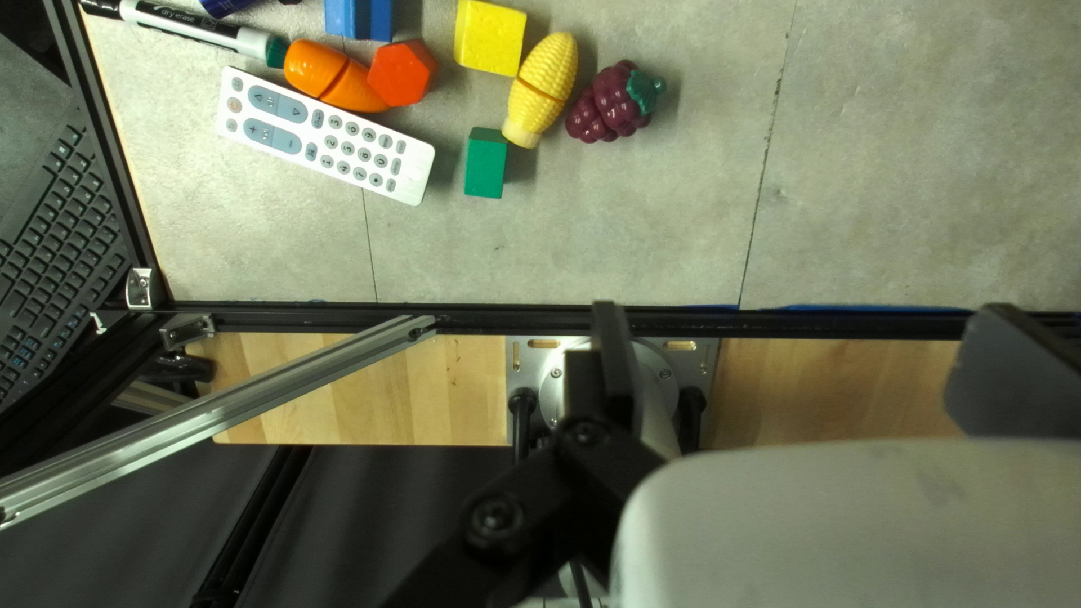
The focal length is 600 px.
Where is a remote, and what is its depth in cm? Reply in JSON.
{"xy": [272, 119], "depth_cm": 41.7}
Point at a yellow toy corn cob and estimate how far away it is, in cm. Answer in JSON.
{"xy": [542, 85], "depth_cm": 39.1}
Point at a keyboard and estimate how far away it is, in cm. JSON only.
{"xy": [62, 241], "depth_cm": 57.2}
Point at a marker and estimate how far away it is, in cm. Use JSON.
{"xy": [245, 41], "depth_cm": 39.6}
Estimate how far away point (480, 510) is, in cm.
9.6
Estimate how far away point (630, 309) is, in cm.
51.3
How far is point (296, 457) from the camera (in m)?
1.14
